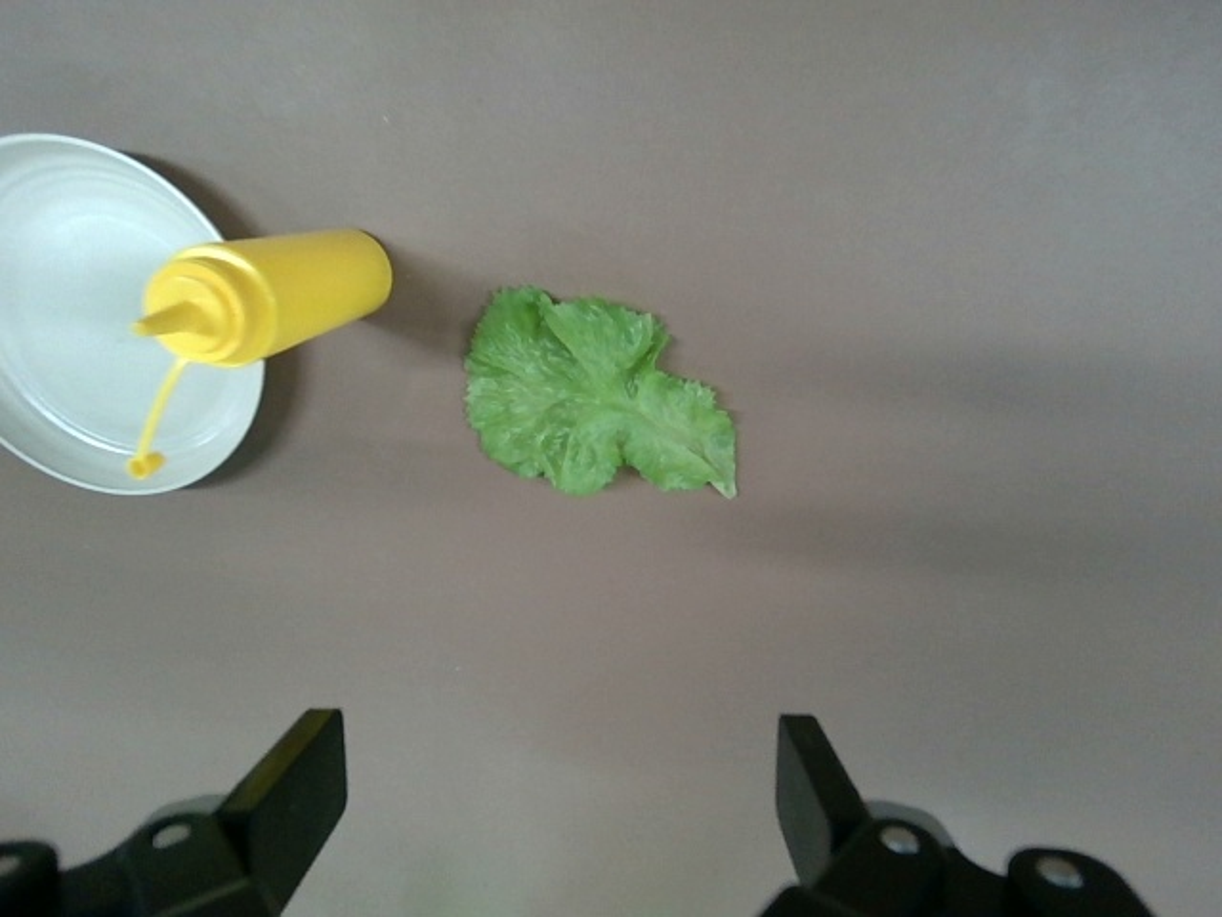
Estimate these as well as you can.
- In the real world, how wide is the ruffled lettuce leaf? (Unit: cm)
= 14.2
